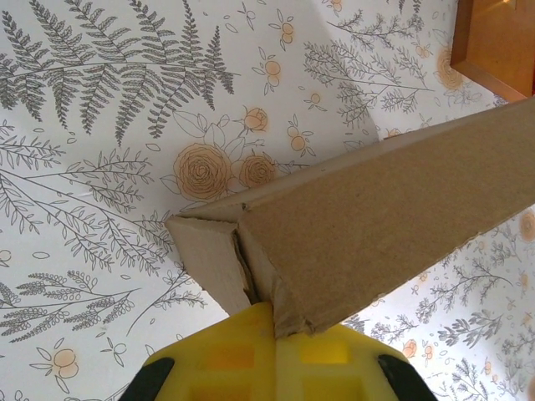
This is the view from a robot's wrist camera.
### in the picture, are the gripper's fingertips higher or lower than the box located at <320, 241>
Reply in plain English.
In the picture, the gripper's fingertips appear lower than the box located at <320, 241>.

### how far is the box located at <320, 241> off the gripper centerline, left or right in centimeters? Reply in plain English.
For the box located at <320, 241>: 1.0 centimeters right.

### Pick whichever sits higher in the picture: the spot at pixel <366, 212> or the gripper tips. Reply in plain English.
In the picture, the spot at pixel <366, 212> appears higher than the gripper tips.

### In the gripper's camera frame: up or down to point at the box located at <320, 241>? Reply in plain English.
Up from the camera's view.

